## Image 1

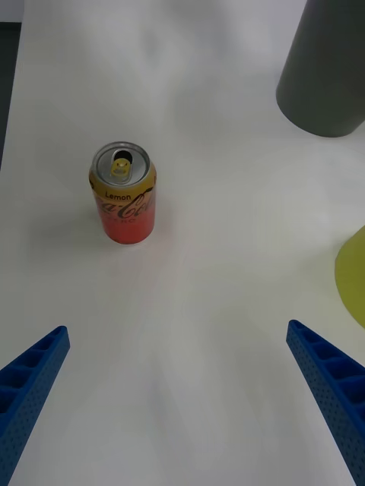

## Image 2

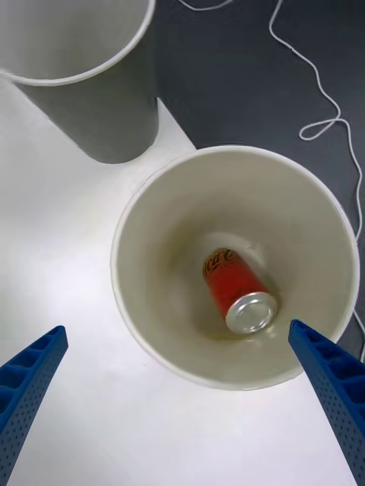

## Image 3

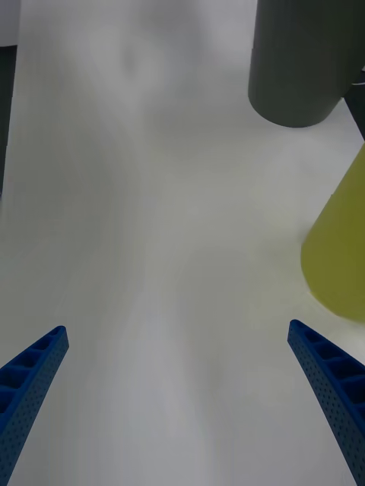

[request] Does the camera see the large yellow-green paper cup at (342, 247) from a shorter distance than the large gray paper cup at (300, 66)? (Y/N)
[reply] Y
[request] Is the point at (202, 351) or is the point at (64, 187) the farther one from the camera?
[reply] The point at (64, 187)
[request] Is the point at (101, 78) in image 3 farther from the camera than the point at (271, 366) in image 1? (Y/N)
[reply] Y
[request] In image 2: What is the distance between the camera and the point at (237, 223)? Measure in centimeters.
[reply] ~44.8 centimetres
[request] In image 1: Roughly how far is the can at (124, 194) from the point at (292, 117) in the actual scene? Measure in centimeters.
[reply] ~36.3 centimetres
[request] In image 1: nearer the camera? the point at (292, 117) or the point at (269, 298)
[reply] The point at (269, 298)
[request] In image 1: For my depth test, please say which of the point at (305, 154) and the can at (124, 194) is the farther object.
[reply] The point at (305, 154)
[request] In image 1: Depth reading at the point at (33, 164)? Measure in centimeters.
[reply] ~40.8 centimetres
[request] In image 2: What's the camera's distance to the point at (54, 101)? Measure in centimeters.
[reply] ~32.3 centimetres
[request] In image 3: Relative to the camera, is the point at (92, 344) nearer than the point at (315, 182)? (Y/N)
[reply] Y
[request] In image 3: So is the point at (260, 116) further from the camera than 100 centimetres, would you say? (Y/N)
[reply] N
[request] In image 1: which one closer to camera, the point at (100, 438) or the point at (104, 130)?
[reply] The point at (100, 438)
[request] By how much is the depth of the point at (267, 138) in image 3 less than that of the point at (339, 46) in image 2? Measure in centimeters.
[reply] 22.1 centimetres
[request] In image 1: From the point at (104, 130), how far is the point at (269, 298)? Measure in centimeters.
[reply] ~33.7 centimetres
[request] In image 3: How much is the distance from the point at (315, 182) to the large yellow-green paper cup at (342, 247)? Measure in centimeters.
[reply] ~19.5 centimetres
